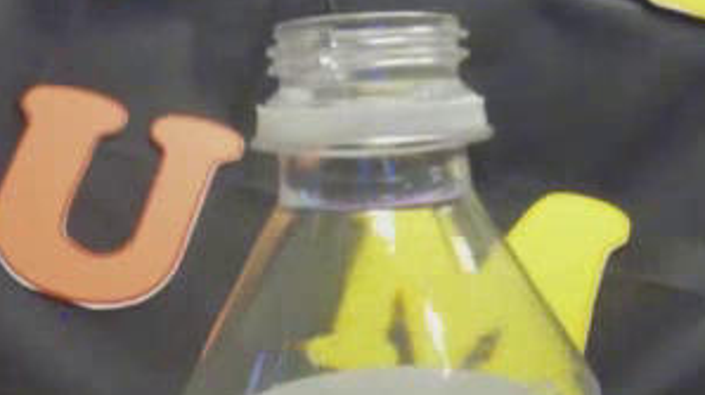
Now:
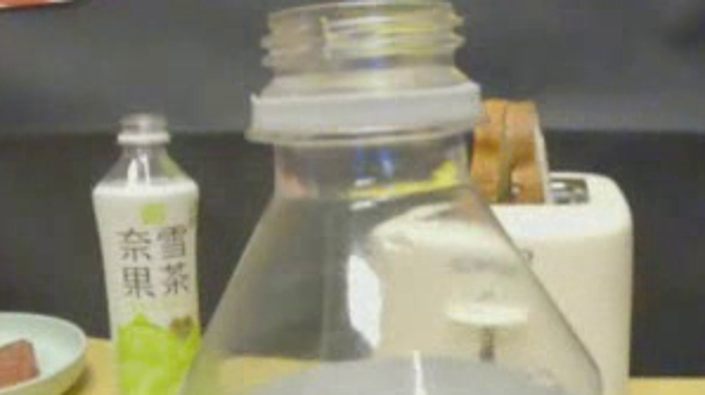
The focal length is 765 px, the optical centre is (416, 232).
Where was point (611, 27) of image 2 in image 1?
out of view
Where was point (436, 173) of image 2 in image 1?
moved
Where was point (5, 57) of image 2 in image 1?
[32, 333]
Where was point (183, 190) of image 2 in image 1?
out of view
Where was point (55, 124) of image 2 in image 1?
out of view
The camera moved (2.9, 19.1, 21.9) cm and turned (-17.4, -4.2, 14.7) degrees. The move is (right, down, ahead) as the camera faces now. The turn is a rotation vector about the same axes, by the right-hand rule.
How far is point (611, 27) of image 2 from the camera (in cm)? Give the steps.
Match in image 1: out of view, so can't triangulate
Depth ~ 61.6 cm
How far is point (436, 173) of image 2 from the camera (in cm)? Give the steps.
Match in image 1: it moved, so can't triangulate
Depth ~ 10.6 cm
